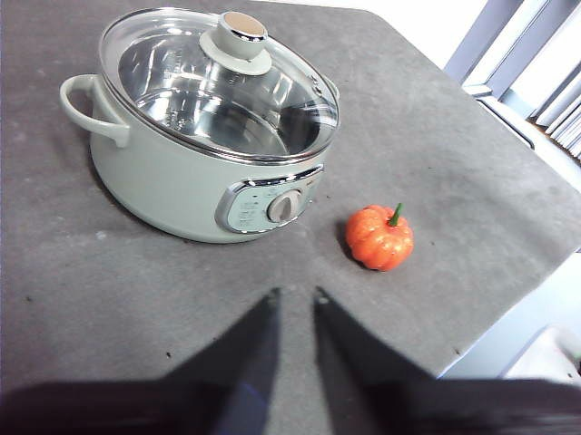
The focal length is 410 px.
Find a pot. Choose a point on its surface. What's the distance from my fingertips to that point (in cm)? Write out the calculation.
Where the fingertips would meet: pixel (296, 301), depth ≈ 13.3 cm
Pot: pixel (182, 173), depth ≈ 35.3 cm
Forward = object depth − fingertip depth = 35.3 − 13.3 = 22.0 cm
Right of the fingertips ≈ -9.8 cm
Down from the fingertips ≈ -6.5 cm
Distance = √(forward² + right² + down²) = √(22.0² + (-9.8)² + (-6.5)²) = 24.9 cm
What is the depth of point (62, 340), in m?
0.332
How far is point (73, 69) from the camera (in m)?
0.548
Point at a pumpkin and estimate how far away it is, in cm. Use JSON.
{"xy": [380, 237], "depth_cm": 48.2}
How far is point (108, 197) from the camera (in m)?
0.437
